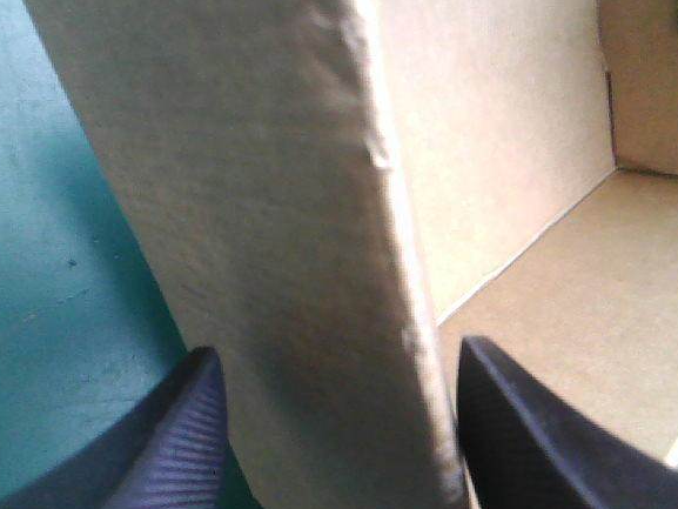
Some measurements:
Where along the depth axis is the spot at pixel (150, 500), counting from the camera in m?

approximately 0.08 m

Does the spot at pixel (140, 261) sit beyond the 0.37 m mark from the camera?

no

What's the camera depth reading for the spot at pixel (617, 468) in m?

approximately 0.07 m

How far away from the viewer does the spot at pixel (72, 206) sit in m?

approximately 0.25 m

What's the distance to the spot at pixel (62, 256) from the camera position in m?

approximately 0.24 m

Report the depth value at the spot at pixel (37, 310). (Unit: m)

approximately 0.24 m

The spot at pixel (120, 226): less than 0.14 m from camera?

no

